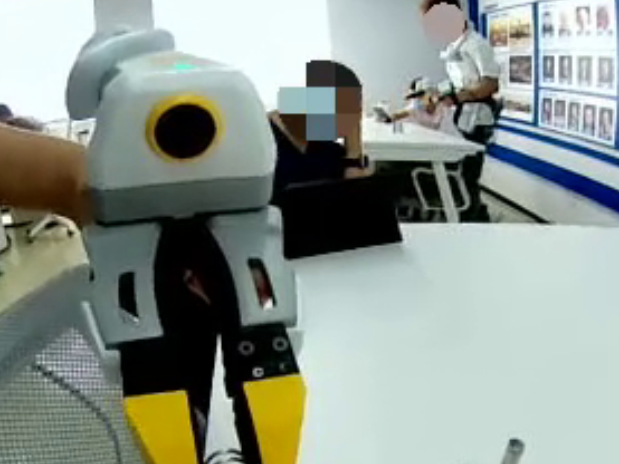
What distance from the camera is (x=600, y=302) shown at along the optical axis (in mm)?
578

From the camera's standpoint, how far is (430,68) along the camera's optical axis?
465.6 centimetres

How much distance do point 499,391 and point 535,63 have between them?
12.702 ft

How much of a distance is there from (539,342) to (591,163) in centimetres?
304.7

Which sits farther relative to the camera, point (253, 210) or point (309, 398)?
point (309, 398)

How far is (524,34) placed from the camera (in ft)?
11.675

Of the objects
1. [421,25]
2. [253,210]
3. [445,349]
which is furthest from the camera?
[421,25]

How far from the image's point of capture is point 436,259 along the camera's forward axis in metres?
0.719

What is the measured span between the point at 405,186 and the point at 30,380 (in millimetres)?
2437

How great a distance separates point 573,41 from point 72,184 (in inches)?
144.42

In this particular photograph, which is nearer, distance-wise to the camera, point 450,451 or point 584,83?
point 450,451

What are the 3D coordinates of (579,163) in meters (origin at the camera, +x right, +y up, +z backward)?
(1.971, 0.580, -3.037)

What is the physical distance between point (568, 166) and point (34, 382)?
367.7cm

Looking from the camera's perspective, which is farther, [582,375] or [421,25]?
[421,25]

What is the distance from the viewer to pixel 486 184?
14.896ft

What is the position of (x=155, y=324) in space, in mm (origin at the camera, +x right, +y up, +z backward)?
(-54, -32, -156)

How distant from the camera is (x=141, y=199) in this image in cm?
17.9

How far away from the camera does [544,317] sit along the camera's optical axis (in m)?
0.533

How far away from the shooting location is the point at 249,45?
14.655 feet

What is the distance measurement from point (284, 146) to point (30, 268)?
2554mm

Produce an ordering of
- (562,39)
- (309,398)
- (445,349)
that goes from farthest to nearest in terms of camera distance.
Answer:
1. (562,39)
2. (445,349)
3. (309,398)

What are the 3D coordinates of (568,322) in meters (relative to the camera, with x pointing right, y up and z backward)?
(0.329, -0.098, -0.524)

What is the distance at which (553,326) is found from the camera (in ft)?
1.680
